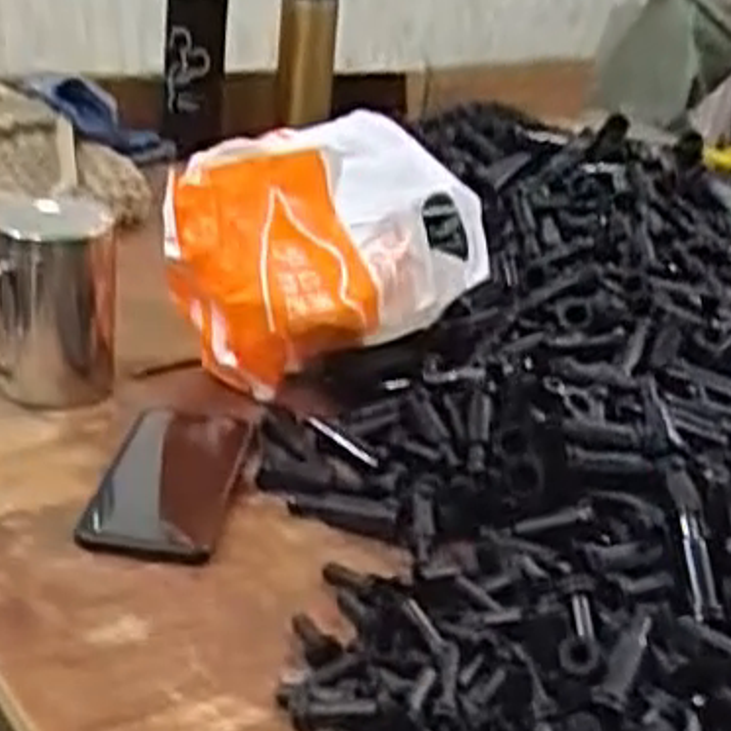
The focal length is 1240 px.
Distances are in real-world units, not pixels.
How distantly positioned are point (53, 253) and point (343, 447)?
213mm

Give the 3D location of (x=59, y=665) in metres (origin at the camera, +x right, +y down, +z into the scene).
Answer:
(-0.142, 0.139, 0.565)

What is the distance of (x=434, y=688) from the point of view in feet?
1.794

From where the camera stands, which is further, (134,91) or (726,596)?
(134,91)

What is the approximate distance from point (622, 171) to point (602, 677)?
0.667 m

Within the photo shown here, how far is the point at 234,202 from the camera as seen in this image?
80.5 centimetres

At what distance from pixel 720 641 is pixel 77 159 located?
77.8 centimetres

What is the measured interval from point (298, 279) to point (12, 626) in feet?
0.971

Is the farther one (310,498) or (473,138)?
(473,138)

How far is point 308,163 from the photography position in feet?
2.576

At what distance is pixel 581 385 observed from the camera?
77.2 centimetres

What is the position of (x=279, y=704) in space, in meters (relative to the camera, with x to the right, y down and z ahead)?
(-0.039, 0.153, 0.553)

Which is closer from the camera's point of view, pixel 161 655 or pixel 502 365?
pixel 161 655

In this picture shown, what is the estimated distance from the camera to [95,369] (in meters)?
0.868

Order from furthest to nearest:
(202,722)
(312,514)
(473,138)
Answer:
(473,138)
(312,514)
(202,722)

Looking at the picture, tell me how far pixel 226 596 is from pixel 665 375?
13.31 inches

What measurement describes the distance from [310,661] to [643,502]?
212 mm

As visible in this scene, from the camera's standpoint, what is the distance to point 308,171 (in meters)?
0.782

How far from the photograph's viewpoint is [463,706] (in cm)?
55.2

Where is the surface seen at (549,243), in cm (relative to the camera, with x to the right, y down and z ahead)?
(14.8, -9.7, 101.1)

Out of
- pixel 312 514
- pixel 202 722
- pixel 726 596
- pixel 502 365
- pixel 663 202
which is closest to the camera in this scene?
pixel 202 722

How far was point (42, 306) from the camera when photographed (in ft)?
2.690

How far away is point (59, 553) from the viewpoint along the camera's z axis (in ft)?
2.114
